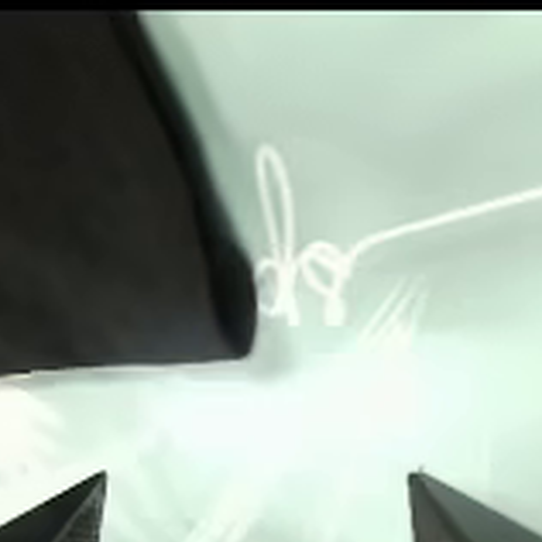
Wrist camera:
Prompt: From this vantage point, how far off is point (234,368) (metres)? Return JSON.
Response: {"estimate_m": 0.237}

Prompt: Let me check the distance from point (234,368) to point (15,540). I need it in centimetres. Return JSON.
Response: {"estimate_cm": 10.2}

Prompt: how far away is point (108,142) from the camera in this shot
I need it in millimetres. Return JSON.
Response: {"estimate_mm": 210}

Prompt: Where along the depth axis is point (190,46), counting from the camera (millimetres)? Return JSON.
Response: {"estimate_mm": 184}

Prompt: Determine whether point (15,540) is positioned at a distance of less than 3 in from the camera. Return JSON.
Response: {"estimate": false}

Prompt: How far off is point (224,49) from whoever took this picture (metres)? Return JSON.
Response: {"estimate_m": 0.180}

